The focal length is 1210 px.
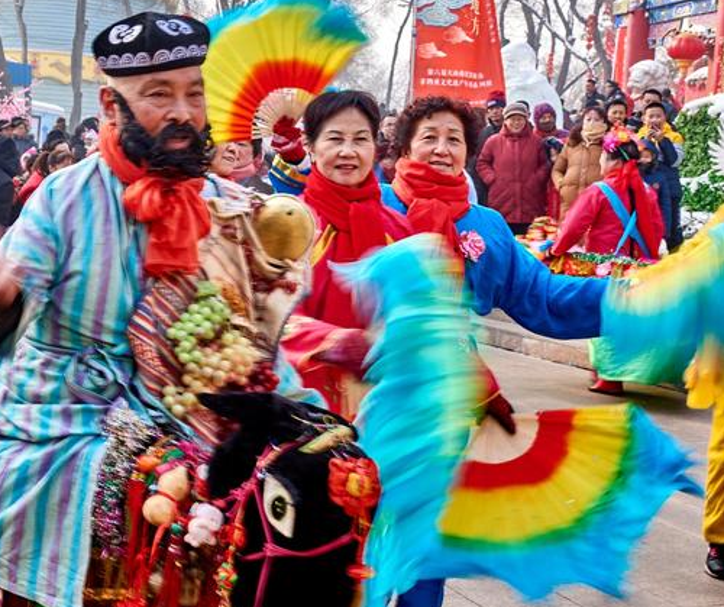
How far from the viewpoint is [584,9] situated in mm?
41123

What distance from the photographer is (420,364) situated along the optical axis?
2.20 m

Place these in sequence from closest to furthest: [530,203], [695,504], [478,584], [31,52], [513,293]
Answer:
[513,293] < [478,584] < [695,504] < [530,203] < [31,52]

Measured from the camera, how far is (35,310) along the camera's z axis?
2.41 meters

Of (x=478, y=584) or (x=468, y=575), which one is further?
(x=478, y=584)

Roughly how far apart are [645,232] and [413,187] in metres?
4.53

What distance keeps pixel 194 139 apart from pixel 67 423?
0.63m

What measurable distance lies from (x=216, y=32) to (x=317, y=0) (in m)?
0.27

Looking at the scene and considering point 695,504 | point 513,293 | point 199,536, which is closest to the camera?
point 199,536

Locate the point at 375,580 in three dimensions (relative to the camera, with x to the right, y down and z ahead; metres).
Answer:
(0.03, 0.52, 2.25)

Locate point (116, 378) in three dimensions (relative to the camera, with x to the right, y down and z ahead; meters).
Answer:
(-0.49, 0.15, 2.42)

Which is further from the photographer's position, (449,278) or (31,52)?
(31,52)

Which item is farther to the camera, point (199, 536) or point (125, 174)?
point (125, 174)

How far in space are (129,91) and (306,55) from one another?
0.77 meters

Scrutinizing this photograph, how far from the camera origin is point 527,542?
8.13 ft

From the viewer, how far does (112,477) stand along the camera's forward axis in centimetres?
235

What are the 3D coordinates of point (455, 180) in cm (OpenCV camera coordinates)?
(31, -41, 400)

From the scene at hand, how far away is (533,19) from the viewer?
39.8 m

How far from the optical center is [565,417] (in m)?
3.14

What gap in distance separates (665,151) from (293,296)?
7846 millimetres

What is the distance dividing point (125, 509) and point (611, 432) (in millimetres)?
1263

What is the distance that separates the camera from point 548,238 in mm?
10107

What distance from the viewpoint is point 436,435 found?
7.22ft
